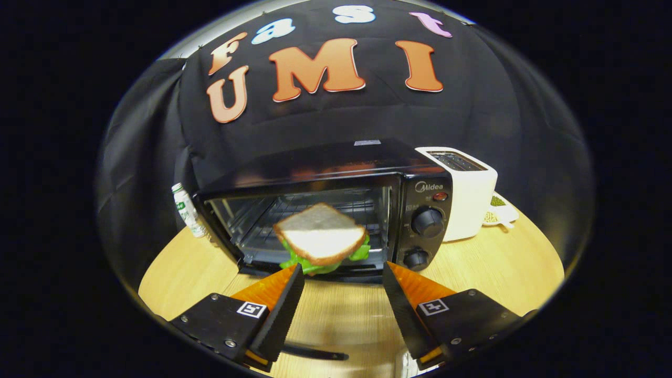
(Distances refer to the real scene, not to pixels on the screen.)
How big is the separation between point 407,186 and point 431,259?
0.136 m

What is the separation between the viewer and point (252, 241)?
27.9 centimetres

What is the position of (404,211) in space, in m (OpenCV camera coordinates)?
(0.061, 0.018, 0.158)

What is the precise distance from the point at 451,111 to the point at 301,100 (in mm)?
545

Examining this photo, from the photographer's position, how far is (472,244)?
243mm

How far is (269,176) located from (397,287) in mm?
183

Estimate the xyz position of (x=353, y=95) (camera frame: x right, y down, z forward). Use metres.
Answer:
(0.037, -0.385, 0.484)

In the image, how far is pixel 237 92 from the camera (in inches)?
18.82

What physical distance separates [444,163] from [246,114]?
2.280 ft

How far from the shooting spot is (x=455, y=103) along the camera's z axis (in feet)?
1.434

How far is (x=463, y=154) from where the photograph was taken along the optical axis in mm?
298

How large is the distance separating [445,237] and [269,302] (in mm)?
296

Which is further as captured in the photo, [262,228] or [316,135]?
[316,135]

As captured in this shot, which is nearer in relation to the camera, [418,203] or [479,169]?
[418,203]

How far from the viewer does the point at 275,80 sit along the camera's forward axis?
458 mm

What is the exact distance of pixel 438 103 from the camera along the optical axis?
1.484ft

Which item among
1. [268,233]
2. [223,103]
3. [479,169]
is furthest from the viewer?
[223,103]

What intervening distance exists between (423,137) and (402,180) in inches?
19.88

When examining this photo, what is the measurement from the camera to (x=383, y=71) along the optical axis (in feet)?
1.377

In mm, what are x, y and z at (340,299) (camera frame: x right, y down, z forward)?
(-2, 175, 210)

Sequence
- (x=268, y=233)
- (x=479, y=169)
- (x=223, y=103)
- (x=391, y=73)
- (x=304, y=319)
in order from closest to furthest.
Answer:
(x=304, y=319) < (x=479, y=169) < (x=268, y=233) < (x=391, y=73) < (x=223, y=103)

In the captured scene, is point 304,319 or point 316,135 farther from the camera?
point 316,135

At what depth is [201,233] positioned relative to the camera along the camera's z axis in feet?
1.209
